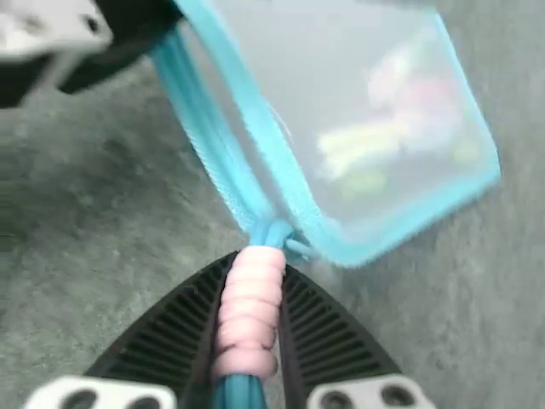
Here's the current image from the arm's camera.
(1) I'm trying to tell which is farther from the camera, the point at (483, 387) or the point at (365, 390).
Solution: point at (483, 387)
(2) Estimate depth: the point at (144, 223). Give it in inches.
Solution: 8.8
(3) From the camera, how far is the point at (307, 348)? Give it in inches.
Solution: 3.7
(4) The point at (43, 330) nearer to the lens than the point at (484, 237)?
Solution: yes
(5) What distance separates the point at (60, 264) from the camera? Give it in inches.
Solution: 8.3
